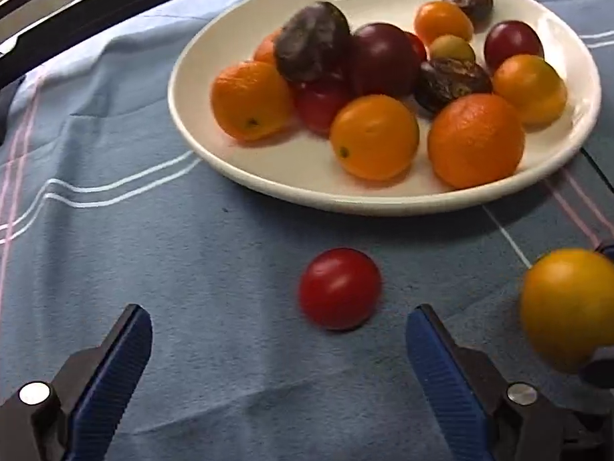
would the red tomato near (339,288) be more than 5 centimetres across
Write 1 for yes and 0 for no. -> 0
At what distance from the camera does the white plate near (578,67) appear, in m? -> approximately 0.181 metres
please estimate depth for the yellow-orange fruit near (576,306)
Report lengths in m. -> approximately 0.088 metres
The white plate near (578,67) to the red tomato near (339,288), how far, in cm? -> approximately 19.2 centimetres
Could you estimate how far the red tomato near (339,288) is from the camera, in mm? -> approximately 140 millimetres
